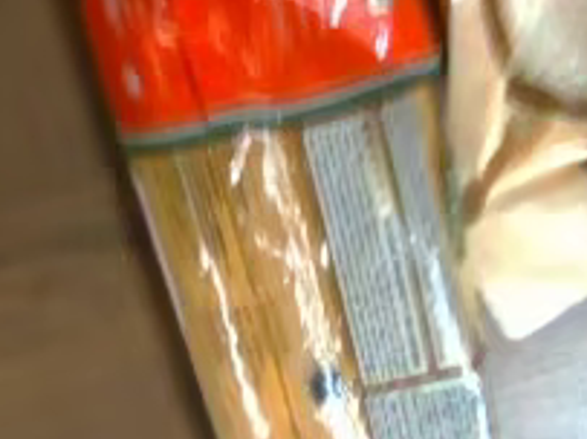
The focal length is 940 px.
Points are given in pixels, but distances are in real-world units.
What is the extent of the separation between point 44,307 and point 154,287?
33 millimetres

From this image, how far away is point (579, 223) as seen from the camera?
0.890 feet

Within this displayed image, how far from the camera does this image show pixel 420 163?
0.240m

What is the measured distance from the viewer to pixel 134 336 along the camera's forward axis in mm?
279

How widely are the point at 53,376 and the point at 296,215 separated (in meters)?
0.096

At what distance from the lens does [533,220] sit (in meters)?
0.271

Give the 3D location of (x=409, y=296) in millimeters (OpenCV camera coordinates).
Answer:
(30, 21, 246)

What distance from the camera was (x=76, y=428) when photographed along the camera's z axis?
0.284m

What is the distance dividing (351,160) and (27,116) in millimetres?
91

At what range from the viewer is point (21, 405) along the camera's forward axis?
0.280 meters

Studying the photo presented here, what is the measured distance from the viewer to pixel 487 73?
0.847ft

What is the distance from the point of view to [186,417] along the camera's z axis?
0.287 metres

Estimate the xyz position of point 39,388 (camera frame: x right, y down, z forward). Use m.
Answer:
(-0.077, 0.051, 0.279)

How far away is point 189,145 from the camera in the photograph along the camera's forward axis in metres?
0.235

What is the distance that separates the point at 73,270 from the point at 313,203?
0.259 ft

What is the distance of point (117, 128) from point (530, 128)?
11.4 cm

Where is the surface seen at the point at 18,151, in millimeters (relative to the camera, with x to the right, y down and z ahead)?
(-76, -18, 262)

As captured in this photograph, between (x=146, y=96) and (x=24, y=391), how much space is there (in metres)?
0.103
